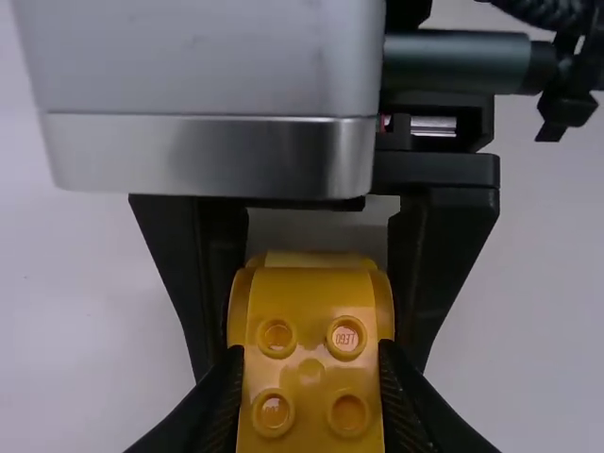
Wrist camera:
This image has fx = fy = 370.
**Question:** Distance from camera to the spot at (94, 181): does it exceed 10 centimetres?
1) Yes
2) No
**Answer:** 2

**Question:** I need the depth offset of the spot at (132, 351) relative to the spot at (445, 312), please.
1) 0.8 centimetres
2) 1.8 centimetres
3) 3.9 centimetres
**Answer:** 3

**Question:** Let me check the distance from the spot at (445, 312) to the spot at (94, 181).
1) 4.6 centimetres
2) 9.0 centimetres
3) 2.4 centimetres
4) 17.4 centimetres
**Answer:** 2

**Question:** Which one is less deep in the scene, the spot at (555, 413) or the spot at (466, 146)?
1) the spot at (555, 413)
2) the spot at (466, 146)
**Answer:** 2

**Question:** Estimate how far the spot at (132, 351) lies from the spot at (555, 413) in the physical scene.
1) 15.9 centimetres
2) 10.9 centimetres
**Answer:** 1

